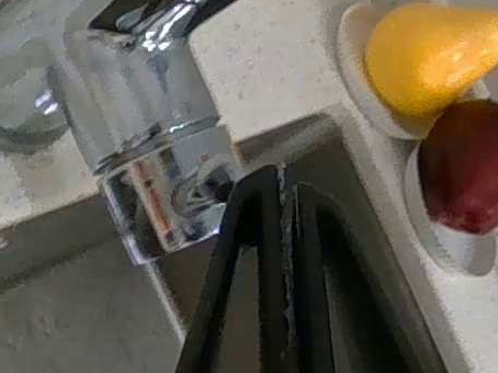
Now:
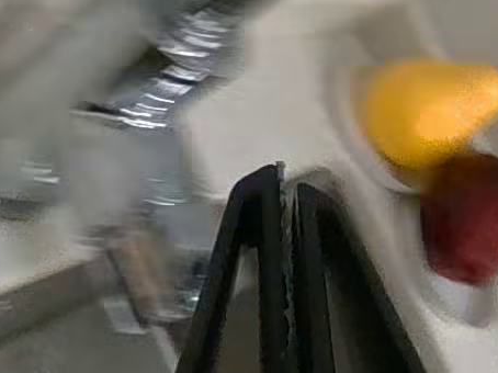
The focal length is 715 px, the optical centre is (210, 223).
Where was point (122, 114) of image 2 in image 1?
[132, 33]
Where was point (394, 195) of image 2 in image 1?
[395, 142]
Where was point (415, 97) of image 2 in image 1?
[417, 42]
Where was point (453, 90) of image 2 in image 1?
[456, 35]
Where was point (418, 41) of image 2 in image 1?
out of view
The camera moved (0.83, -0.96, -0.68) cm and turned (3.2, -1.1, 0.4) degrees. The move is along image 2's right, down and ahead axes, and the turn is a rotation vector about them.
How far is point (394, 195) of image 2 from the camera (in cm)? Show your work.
In image 1: (395, 142)
Lens distortion: small
With the camera's turn undone = (395, 142) rotated by (-3.2, 1.1, -0.4) degrees = (408, 181)
Shift in x = 408 - 394 = 14 px
Pixels from centre = 408 - 210 = 198 px
Depth = (focal length * move right - pixels from centre * move ahead) / shift = (715 * 0.83 - 198 * (-0.68)) / 14 = (593.45 - (-134.64)) / 14 = 728.09 / 14 = 52.0 cm
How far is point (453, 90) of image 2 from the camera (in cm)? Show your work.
In image 1: (456, 35)
Lens distortion: small
With the camera's turn undone = (456, 35) rotated by (-3.2, 1.1, -0.4) degrees = (467, 74)
Shift in y = 74 - 90 = -16 px
Pixels from centre = 74 - 223 = -149 px
Depth = (focal length * move down - pixels from centre * move ahead) / shift = (715 * (-0.96) - (-149) * (-0.68)) / (-16) = (-686.4 - 101.32) / (-16) = -787.72 / (-16) = 49.2 cm
